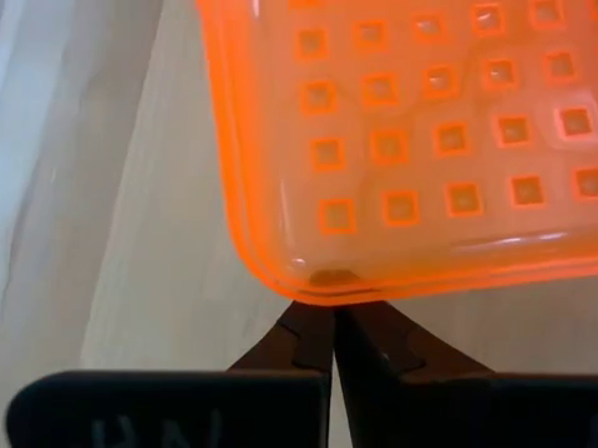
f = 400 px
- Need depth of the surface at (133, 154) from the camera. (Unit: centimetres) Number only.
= 16.6
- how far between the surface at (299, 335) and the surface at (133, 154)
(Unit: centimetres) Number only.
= 12.7
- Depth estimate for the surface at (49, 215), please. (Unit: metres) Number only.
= 0.174
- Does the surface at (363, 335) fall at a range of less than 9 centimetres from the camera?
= Yes
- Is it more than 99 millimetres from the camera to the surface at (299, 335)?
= No
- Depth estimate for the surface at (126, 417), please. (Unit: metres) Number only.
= 0.035
